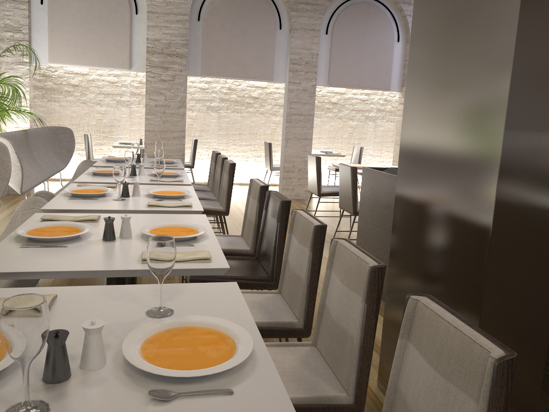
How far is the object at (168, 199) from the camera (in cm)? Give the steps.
Endpoints: (155, 199), (182, 200)
Real span ≈ 18.2 cm
Span in pixels = sqrt((182 - 155)^2 + (200 - 199)^2) = 27 px
Focal length ≈ 480 px
Depth = focal length * real span / span in pixels = 480 * 18.2 / 27 = 323.6 cm
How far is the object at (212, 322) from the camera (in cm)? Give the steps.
Endpoints: (122, 345), (253, 345)
Real span ≈ 32.8 cm
Span in pixels = 253 - 122 = 131 px
Depth = focal length * real span / span in pixels = 480 * 32.8 / 131 = 120.2 cm
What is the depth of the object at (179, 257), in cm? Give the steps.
Endpoints: (141, 256), (211, 256)
Real span ≈ 28.7 cm
Span in pixels = 211 - 141 = 70 px
Depth = focal length * real span / span in pixels = 480 * 28.7 / 70 = 196.8 cm
